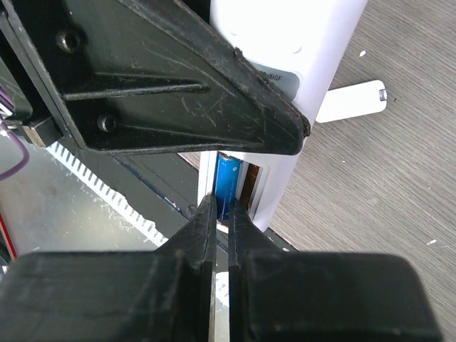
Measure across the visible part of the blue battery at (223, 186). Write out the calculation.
True size ≈ 1.0 cm
Edges: (214, 186), (236, 188)
Size in the image = √((236 - 214)² + (188 - 186)²) = 22 px
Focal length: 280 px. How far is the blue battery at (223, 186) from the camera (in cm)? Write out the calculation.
Distance from the camera = focal length · true size / size in the image = 280 · 1.0 / 22 = 12.7 cm
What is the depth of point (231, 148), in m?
0.098
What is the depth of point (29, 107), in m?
0.097
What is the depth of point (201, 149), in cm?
10.1
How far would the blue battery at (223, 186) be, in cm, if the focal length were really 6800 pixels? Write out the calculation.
Distance from the camera = focal length · true size / size in the image = 6800 · 1.0 / 22 = 309.1 cm
